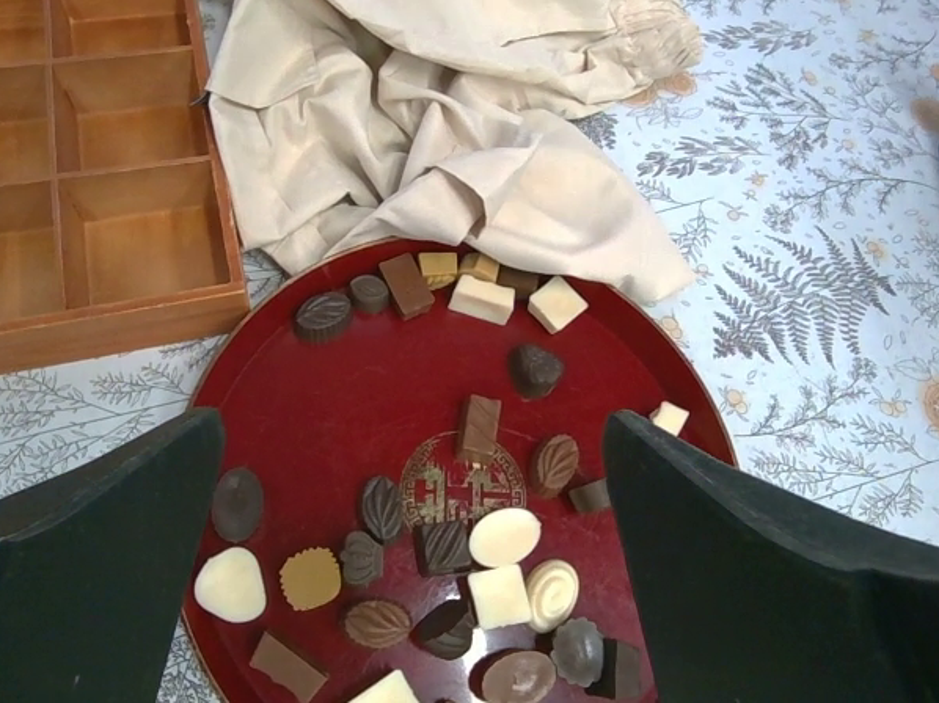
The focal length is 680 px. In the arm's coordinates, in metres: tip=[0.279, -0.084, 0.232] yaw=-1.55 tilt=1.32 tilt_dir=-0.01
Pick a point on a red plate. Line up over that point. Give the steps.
Red plate: pixel (343, 408)
Going straight down, the gripper lands at: (368, 548)
Gap right in the picture ~ -0.015 m
Gap up in the picture ~ 0.076 m
Picture right, in the arm's axes = (cos(yaw), sin(yaw)) = (cos(-1.55), sin(-1.55)) = (0.021, -1.000)
Picture up, in the arm's axes = (-sin(yaw), cos(yaw)) = (1.000, 0.021)
Move = gap right * picture right + gap up * picture up = -0.015 * (0.021, -1.000) + 0.076 * (1.000, 0.021) = (0.076, 0.017) m
New position = tip + move = (0.279, -0.084) + (0.076, 0.017) = (0.355, -0.067) m
Distance to move = sqrt(0.076**2 + 0.017**2) = 0.078 m
Lined up before moving (within 0.02 m)? 0.078 >= 0.02, so no
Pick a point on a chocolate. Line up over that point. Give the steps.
Chocolate: pixel (236, 499)
Going straight down, the gripper lands at: (368, 548)
Gap right in the picture ~ -0.066 m
Gap up in the picture ~ 0.021 m
Picture right, in the arm's axes = (cos(yaw), sin(yaw)) = (cos(-1.55), sin(-1.55)) = (0.021, -1.000)
Picture up, in the arm's axes = (-sin(yaw), cos(yaw)) = (1.000, 0.021)
Move = gap right * picture right + gap up * picture up = -0.066 * (0.021, -1.000) + 0.021 * (1.000, 0.021) = (0.020, 0.066) m
New position = tip + move = (0.279, -0.084) + (0.020, 0.066) = (0.299, -0.018) m
Distance to move = sqrt(0.020**2 + 0.066**2) = 0.069 m
Lined up before moving (within 0.02 m)? 0.069 >= 0.02, so no
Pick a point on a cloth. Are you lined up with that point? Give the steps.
Cloth: pixel (412, 63)
Going straight down, the gripper lands at: (368, 548)
Gap right in the picture ~ 0.016 m
Gap up in the picture ~ 0.294 m
Picture right, in the arm's axes = (cos(yaw), sin(yaw)) = (cos(-1.55), sin(-1.55)) = (0.021, -1.000)
Picture up, in the arm's axes = (-sin(yaw), cos(yaw)) = (1.000, 0.021)
Move = gap right * picture right + gap up * picture up = 0.016 * (0.021, -1.000) + 0.294 * (1.000, 0.021) = (0.294, -0.010) m
New position = tip + move = (0.279, -0.084) + (0.294, -0.010) = (0.573, -0.094) m
Distance to move = sqrt(0.294**2 + (-0.010)**2) = 0.294 m
Lined up (within 0.02 m)? 0.294 >= 0.02, so no
